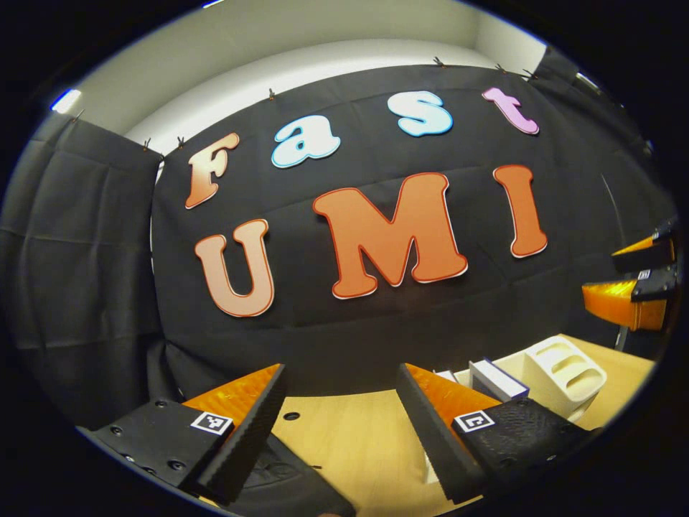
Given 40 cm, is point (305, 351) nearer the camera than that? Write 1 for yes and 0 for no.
0
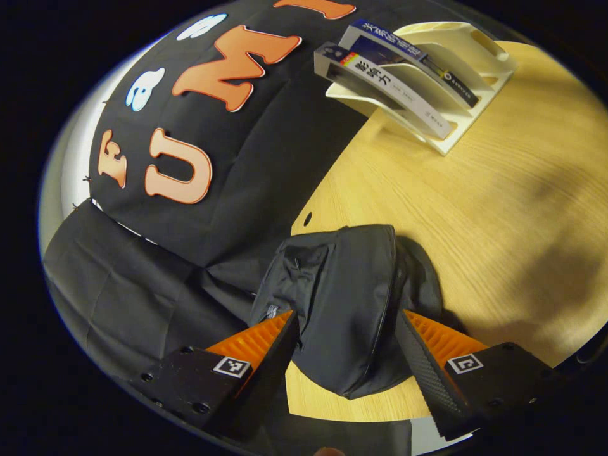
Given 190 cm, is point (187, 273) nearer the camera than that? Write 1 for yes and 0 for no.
1
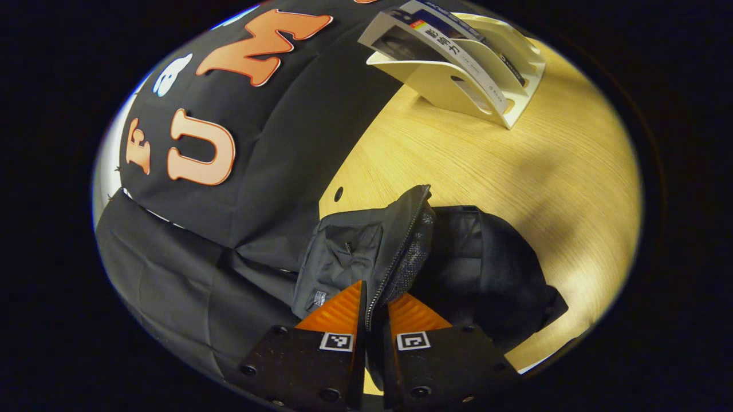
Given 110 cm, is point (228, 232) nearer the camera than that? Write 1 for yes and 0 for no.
1
